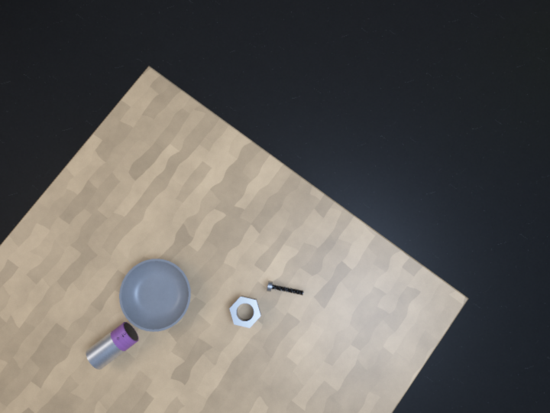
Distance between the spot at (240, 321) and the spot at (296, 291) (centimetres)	8.8
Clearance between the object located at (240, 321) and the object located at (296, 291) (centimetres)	1.8
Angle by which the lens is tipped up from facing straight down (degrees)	8
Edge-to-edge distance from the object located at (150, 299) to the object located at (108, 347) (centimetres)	0.6
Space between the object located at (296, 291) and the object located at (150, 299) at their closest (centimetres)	10.6
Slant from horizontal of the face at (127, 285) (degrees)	48
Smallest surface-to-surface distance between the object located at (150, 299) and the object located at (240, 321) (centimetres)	5.6
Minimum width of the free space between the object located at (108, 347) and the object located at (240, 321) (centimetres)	13.4
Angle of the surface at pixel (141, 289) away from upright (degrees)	86
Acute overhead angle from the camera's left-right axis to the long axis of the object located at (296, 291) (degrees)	11
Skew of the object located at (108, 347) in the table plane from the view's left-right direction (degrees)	37
